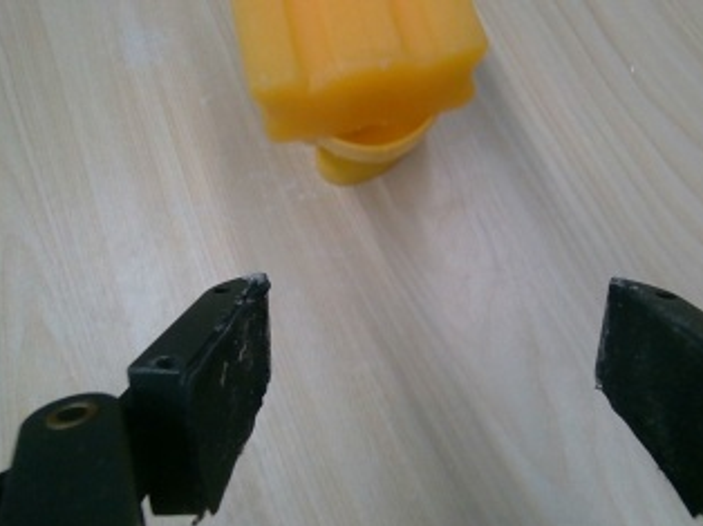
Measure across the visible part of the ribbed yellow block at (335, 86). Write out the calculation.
Real size ≈ 6.8 cm
Opposite edges: (249, 86), (471, 86)
Size in the image = 471 - 249 = 222 px
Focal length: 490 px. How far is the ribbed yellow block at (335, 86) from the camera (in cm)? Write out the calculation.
Depth = focal length × real size / size in the image = 490 × 6.8 / 222 = 15.0 cm
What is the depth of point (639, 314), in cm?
8.6
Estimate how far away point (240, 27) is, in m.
0.15
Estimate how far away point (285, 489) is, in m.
0.18
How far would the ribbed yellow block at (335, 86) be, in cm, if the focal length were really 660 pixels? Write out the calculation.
Depth = focal length × real size / size in the image = 660 × 6.8 / 222 = 20.2 cm
